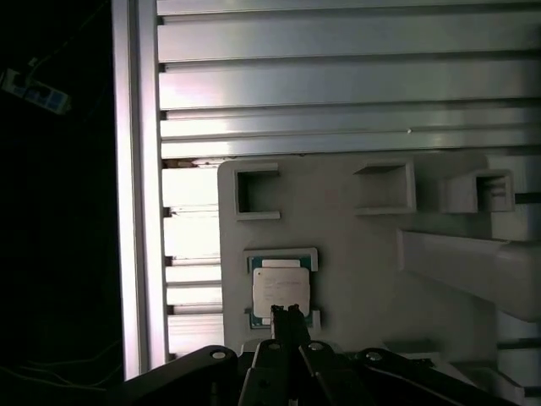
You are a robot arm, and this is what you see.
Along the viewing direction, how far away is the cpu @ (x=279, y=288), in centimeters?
25.0

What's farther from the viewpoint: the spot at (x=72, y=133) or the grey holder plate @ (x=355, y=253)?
spot at (x=72, y=133)

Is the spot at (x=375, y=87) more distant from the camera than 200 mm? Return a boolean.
true

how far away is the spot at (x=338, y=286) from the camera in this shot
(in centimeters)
26.5

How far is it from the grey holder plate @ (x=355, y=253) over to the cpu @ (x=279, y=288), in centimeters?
6.7

